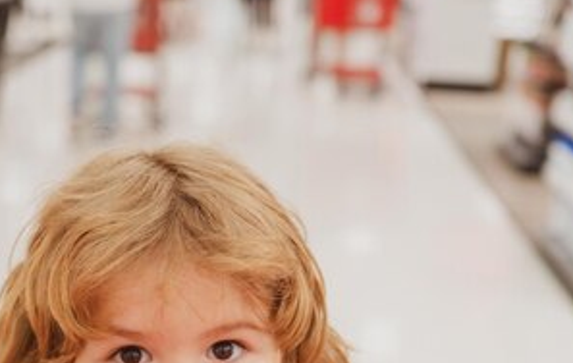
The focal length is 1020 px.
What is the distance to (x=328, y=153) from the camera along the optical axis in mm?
6831

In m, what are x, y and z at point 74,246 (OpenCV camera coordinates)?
(-0.23, 0.07, 1.07)

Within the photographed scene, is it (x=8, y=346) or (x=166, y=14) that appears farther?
(x=166, y=14)

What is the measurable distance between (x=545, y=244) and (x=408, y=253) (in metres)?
0.73

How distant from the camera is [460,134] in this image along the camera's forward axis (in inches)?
306

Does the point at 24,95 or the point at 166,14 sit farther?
the point at 166,14

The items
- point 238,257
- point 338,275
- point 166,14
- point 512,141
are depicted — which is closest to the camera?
point 238,257

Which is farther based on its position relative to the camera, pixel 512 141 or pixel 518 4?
pixel 518 4

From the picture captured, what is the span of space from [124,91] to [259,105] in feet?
4.48

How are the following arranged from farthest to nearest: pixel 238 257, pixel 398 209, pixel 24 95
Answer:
pixel 24 95
pixel 398 209
pixel 238 257

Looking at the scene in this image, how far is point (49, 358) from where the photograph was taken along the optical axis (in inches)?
45.3

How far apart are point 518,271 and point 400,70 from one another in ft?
20.8

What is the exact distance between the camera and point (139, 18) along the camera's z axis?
24.9 ft

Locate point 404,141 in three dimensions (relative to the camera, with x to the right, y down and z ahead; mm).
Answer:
(842, -285, 7393)

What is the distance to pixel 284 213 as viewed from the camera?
119 cm

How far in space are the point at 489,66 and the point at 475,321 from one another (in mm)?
5925

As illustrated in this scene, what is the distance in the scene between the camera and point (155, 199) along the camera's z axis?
3.55 feet

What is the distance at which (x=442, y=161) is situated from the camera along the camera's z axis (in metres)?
6.88

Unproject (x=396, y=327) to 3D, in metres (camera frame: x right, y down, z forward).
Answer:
(0.42, 0.56, 3.98)

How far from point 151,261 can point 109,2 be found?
18.7 ft

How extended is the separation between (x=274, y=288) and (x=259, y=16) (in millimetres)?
11373

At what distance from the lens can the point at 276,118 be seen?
789 cm

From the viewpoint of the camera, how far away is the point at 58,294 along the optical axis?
3.49 feet
